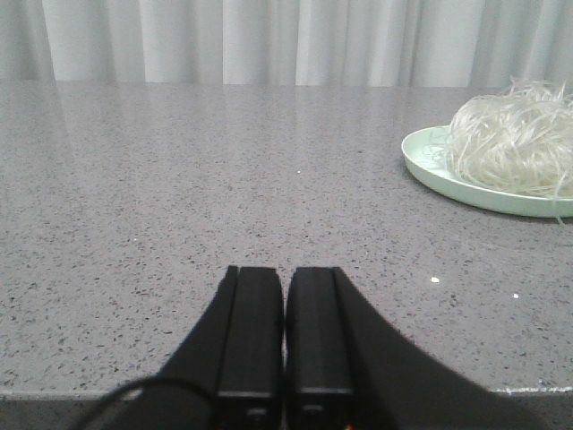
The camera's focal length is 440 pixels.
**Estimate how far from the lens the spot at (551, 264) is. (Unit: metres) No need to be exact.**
0.28 metres

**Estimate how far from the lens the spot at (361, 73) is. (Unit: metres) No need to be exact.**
0.79 metres

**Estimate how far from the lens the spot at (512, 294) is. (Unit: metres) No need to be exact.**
0.25 metres

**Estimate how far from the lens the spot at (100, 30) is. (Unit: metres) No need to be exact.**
0.74 metres

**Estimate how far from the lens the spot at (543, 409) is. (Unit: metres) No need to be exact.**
0.19 metres

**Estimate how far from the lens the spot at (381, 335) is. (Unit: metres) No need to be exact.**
0.08 metres

